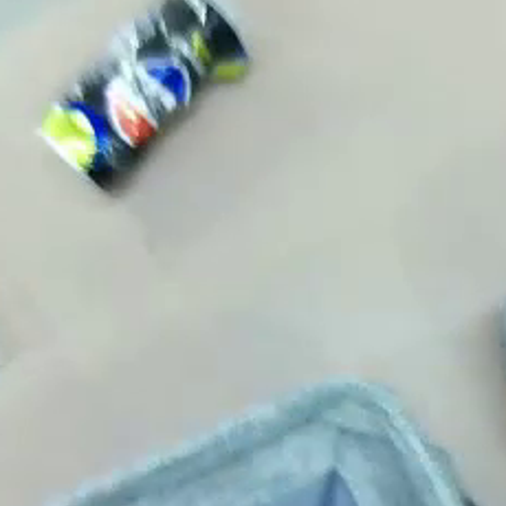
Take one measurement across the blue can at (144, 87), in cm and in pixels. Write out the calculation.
Actual span ≈ 10.6 cm
Endpoints: (63, 159), (226, 15)
Apparent span = √((226 − 63)² + (159 − 15)²) = 217 px
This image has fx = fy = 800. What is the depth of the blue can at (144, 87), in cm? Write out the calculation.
Distance from the camera = focal length × actual span / apparent span = 800 × 10.6 / 217 = 39.1 cm
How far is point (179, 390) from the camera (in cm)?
39.7
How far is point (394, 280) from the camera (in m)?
0.385
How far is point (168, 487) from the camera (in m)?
0.359
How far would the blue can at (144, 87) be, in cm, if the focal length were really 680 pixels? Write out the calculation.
Distance from the camera = focal length × actual span / apparent span = 680 × 10.6 / 217 = 33.2 cm
